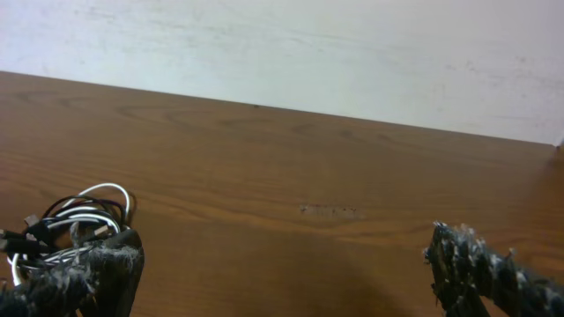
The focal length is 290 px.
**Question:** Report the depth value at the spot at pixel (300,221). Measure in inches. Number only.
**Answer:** 13.2

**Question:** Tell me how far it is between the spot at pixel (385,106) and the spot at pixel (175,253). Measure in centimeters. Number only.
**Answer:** 45.4

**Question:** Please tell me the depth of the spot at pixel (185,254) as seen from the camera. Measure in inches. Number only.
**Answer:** 11.0

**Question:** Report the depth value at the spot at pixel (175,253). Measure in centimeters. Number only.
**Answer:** 28.0

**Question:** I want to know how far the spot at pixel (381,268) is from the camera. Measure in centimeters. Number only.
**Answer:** 29.1

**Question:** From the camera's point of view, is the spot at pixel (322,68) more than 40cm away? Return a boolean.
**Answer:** true

